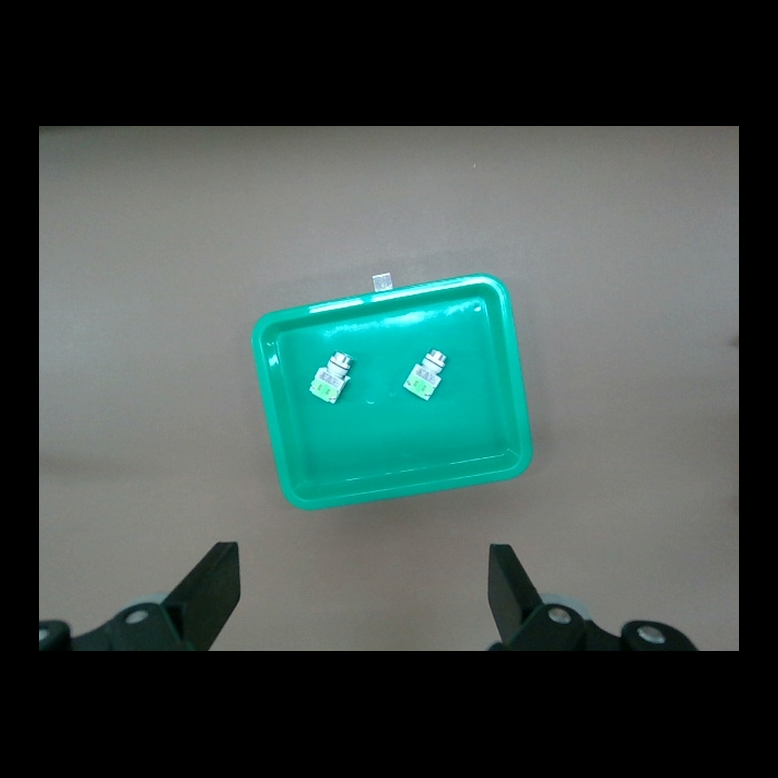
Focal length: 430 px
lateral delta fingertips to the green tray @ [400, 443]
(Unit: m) 0.020 m right
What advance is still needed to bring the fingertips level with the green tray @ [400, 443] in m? 0.410 m
